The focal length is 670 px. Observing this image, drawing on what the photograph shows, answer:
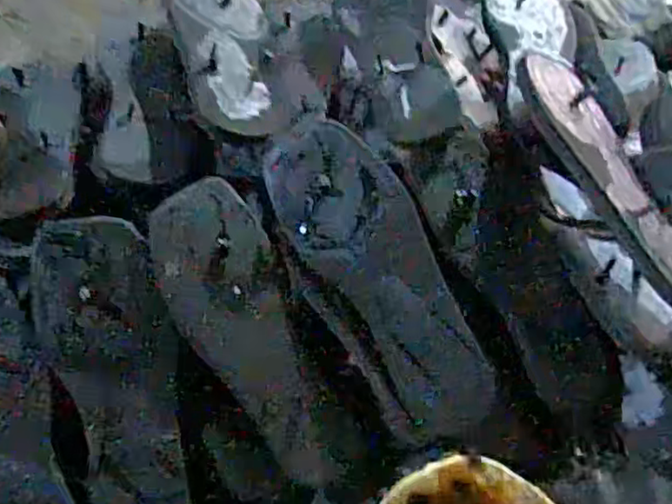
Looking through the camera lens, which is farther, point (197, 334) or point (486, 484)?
point (197, 334)

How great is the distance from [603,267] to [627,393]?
0.10 m

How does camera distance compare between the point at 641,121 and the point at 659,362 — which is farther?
the point at 641,121

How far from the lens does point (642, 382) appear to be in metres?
0.52

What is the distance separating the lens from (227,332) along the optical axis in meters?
0.50

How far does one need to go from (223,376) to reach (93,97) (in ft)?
0.89

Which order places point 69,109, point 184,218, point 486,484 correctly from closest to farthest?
1. point 486,484
2. point 184,218
3. point 69,109

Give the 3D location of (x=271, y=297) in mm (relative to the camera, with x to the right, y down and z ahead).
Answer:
(-49, 35, 511)

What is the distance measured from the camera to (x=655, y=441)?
512 mm

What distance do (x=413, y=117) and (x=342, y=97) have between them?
0.07 meters

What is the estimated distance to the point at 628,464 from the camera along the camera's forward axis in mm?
518

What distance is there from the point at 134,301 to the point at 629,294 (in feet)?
1.22

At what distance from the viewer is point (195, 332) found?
495 mm

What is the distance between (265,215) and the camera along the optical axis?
512mm

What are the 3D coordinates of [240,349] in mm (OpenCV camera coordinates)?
(-72, 73, 503)

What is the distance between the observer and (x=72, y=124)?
56.1 centimetres

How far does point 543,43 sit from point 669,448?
0.38 m

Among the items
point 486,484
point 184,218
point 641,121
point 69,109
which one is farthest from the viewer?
point 641,121

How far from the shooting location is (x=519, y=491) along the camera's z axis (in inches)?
16.80

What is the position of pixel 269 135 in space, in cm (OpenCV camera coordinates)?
(-5.1, -8.9, 51.6)

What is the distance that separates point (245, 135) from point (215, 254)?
9.2 centimetres

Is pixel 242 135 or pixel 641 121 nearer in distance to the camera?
pixel 242 135

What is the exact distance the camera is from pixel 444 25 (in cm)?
67.0
